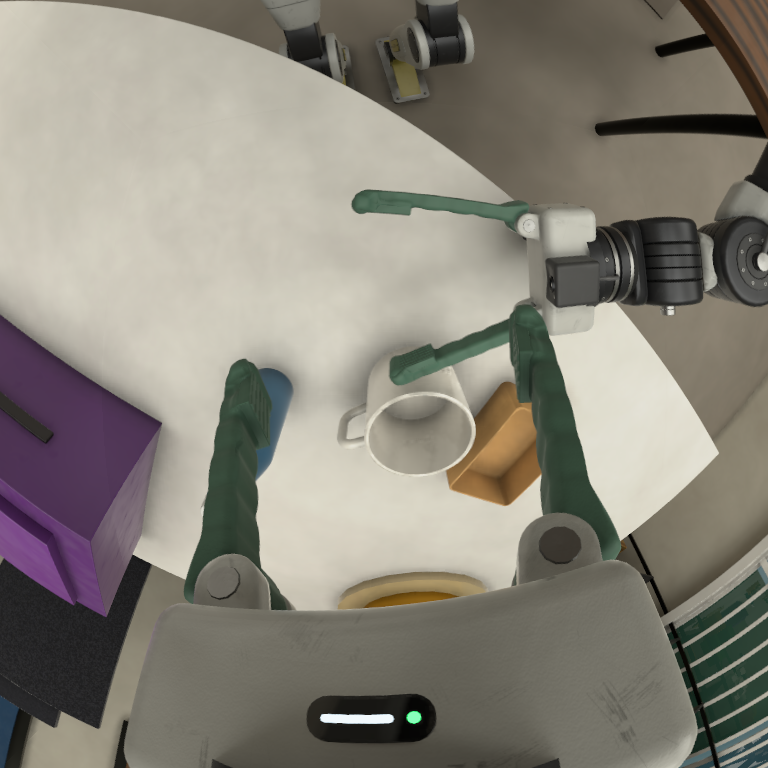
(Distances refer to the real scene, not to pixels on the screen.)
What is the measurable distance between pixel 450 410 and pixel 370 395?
108mm

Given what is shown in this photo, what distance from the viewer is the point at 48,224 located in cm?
29.0

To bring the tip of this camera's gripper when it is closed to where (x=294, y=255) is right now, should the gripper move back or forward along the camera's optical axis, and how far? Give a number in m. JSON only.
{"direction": "forward", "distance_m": 0.170}

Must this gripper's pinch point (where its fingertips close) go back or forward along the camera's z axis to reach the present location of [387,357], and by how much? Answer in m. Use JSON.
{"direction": "forward", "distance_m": 0.221}

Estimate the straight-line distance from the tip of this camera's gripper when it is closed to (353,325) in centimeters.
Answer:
22.2

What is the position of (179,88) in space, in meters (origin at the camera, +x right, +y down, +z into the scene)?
(-0.210, -0.303, 0.236)

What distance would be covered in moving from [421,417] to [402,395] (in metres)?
0.139

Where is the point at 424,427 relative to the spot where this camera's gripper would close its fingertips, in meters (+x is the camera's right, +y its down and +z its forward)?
(0.050, 0.066, 0.260)

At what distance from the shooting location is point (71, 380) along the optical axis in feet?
1.276

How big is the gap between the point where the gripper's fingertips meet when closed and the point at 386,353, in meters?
0.234

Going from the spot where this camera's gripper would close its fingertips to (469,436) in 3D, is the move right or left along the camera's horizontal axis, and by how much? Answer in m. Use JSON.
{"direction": "right", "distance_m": 0.087}

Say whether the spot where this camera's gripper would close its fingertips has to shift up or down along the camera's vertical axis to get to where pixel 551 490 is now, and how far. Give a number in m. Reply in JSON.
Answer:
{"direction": "down", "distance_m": 0.039}

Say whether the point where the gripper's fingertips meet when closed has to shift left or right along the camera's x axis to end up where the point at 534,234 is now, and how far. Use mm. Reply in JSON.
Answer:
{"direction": "right", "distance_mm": 107}

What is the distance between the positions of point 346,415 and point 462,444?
0.136 m

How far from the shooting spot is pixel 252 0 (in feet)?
1.903

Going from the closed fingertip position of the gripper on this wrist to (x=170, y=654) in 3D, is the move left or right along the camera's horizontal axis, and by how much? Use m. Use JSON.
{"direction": "left", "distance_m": 0.040}

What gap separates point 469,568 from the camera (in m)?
0.681

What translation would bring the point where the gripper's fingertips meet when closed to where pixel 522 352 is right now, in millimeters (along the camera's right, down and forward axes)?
(54, 0, -44)

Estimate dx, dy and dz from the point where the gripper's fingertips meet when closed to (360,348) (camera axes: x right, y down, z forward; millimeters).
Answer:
(-26, -28, 229)

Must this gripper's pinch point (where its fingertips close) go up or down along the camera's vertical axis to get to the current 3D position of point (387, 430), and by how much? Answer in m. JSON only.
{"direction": "down", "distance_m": 0.067}
